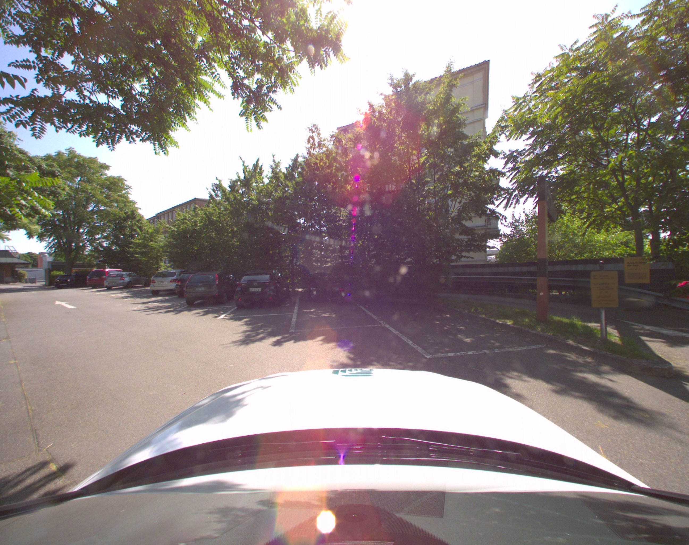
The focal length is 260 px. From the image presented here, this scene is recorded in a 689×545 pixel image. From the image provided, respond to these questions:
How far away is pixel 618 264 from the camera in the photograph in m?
8.83

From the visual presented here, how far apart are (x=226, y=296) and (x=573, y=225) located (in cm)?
1858

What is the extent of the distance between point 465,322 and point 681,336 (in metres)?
3.86

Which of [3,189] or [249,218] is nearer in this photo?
[3,189]

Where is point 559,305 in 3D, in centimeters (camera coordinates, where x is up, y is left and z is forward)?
(-116, -707, 865)

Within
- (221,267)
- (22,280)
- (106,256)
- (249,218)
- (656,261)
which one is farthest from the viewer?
(22,280)

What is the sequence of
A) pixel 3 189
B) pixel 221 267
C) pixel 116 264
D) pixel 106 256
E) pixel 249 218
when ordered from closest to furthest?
pixel 3 189
pixel 249 218
pixel 221 267
pixel 106 256
pixel 116 264

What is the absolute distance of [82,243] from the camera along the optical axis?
2935 centimetres

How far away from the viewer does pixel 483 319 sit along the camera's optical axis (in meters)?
6.72

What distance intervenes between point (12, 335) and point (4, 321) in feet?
11.5

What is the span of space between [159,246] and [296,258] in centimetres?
1659

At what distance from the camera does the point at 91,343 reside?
19.3 feet

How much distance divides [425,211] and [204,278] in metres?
9.71

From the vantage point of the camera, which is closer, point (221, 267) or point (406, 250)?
point (406, 250)

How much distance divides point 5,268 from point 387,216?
65362 mm

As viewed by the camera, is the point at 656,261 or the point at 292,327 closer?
the point at 292,327

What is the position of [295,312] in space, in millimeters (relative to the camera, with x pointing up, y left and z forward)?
(-1423, 1912, 9098)

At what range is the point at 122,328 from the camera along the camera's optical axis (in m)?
7.41

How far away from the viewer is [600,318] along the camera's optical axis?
6.72 meters

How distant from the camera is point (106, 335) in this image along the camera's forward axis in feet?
21.9

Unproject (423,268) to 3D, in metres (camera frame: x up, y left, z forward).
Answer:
(0.12, -3.03, 10.47)

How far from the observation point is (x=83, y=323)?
8441mm

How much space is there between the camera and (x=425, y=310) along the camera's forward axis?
853 centimetres
